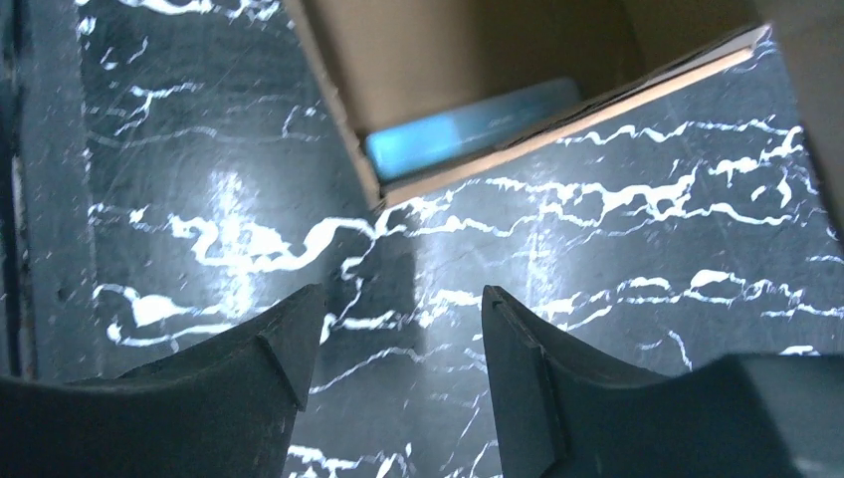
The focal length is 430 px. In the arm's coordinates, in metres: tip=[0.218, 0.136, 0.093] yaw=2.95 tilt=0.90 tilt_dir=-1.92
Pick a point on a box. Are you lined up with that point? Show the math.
Box: pixel (411, 59)
Going straight down, the gripper lands at: (375, 278)
Gap right in the image ≈ 0.018 m
Gap up in the image ≈ 0.116 m
Image right, in the arm's axes = (cos(yaw), sin(yaw)) = (cos(2.95), sin(2.95)) = (-0.982, 0.190)
Image up, in the arm's axes = (-sin(yaw), cos(yaw)) = (-0.190, -0.982)
Move = gap right * image right + gap up * image up = 0.018 * (-0.982, 0.190) + 0.116 * (-0.190, -0.982) = (-0.040, -0.110) m
New position = tip + move = (0.218, 0.136) + (-0.040, -0.110) = (0.178, 0.026) m
Distance to move = sqrt((-0.040)^2 + (-0.110)^2) = 0.117 m
Lined up (within 0.02 m)? 0.117 >= 0.02, so no
